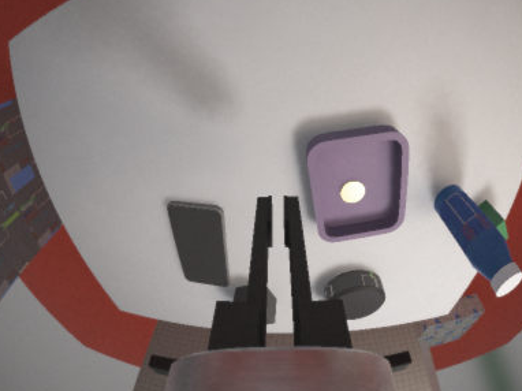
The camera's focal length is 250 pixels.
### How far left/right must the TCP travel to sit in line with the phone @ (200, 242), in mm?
93 mm left

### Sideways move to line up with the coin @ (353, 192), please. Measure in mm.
77 mm right

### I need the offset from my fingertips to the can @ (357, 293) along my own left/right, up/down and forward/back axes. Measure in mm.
101 mm right; 162 mm down; 40 mm forward

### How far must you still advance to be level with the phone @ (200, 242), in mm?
about 76 mm

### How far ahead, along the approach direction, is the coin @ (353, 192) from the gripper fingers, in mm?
about 69 mm

